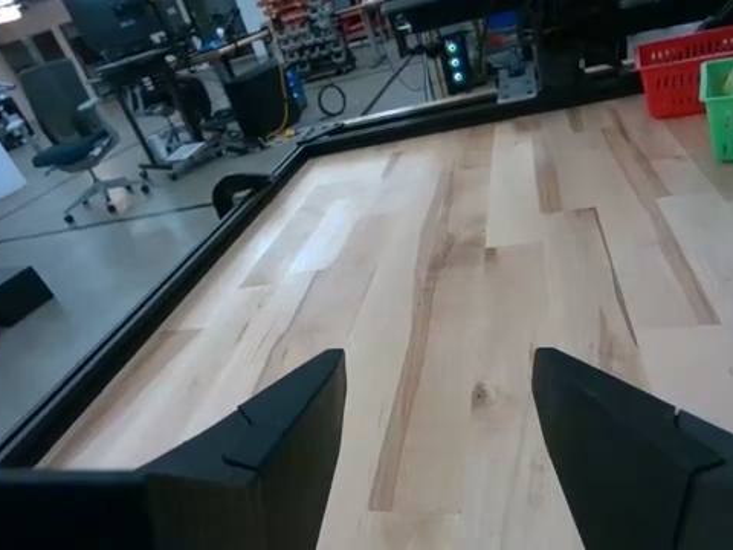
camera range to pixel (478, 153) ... 0.56 m
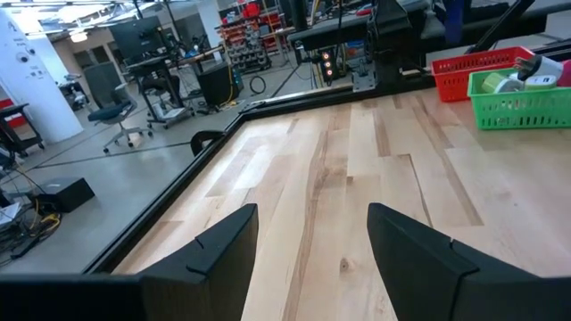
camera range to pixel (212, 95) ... 4.24 m
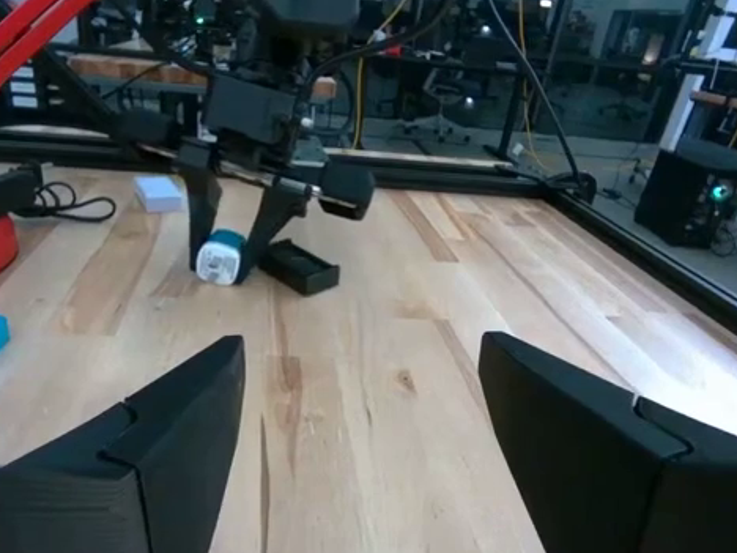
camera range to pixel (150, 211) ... 0.47 m
